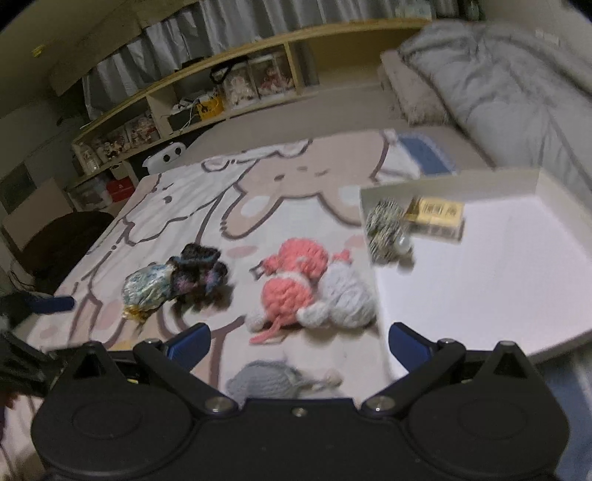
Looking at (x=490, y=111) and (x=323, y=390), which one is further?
(x=490, y=111)

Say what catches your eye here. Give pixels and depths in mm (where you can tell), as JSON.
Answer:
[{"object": "gold tie", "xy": [133, 312]}, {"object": "grey knitted toy", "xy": [270, 379], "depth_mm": 195}, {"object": "shallow white open box", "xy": [500, 266], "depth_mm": 256}, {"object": "small yellow printed carton", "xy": [439, 215], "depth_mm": 309}]

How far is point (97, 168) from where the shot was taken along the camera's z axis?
51.26 inches

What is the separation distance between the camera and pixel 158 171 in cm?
106.7

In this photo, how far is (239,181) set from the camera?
1.828 ft

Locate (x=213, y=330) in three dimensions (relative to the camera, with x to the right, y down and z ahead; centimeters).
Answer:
(-10.0, 8.3, 29.3)

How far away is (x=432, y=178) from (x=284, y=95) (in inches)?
37.59

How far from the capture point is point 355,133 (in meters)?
0.59

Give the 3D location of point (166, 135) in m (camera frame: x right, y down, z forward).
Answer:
(-0.675, -0.607, 1.153)

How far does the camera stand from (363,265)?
0.32 m

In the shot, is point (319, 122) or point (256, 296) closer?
point (256, 296)

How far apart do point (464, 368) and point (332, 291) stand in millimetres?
190

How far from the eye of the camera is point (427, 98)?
62.7cm

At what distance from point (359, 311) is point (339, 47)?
1.31 meters

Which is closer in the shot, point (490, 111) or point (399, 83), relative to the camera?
point (490, 111)

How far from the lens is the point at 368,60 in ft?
3.44

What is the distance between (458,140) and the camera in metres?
0.55

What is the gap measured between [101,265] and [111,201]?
53.91 inches
